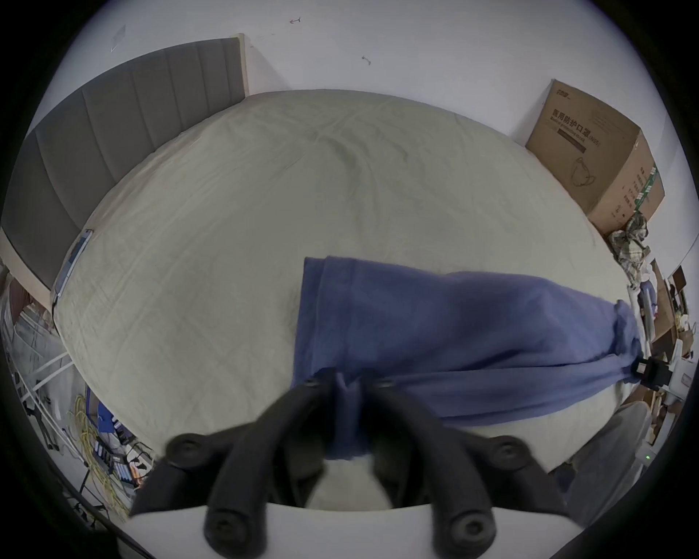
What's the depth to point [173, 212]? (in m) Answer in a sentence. In camera coordinates, point [173, 212] has a depth of 0.199 meters.
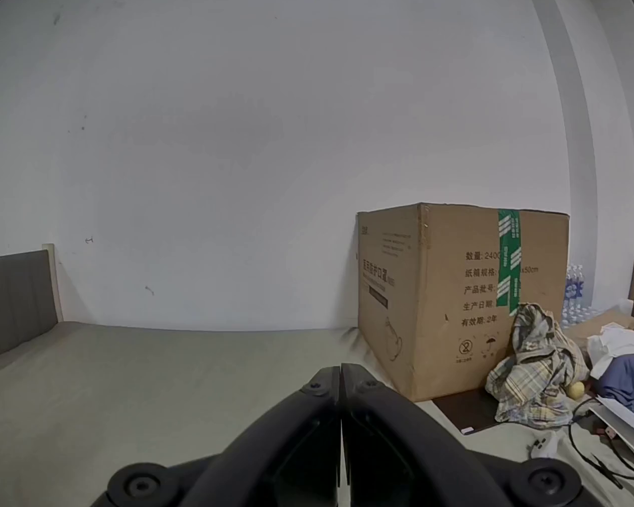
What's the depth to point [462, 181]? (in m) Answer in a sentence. In camera coordinates, point [462, 181] has a depth of 1.231 meters.
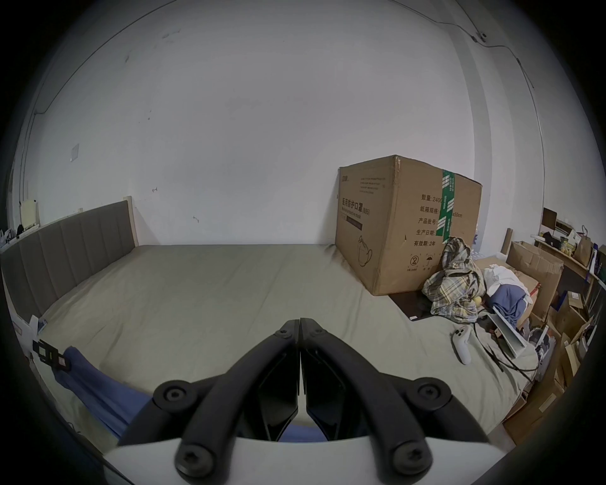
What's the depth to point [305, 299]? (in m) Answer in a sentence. In camera coordinates, point [305, 299] has a depth of 0.599 meters.
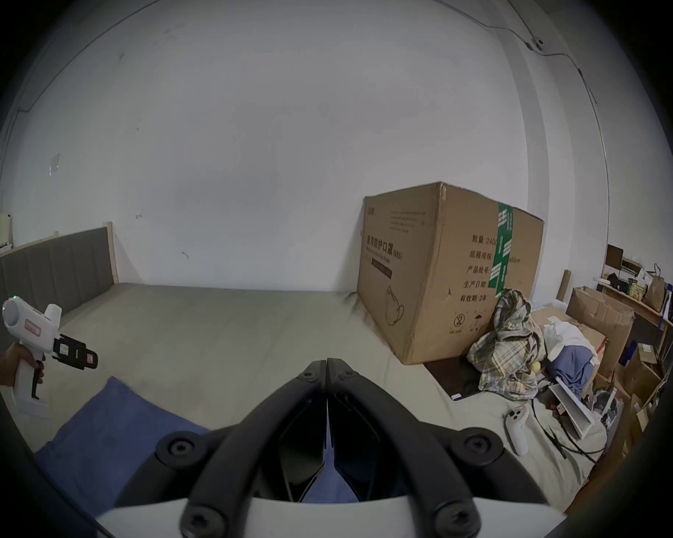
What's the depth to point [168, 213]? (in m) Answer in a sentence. In camera coordinates, point [168, 213] has a depth of 0.848 meters.
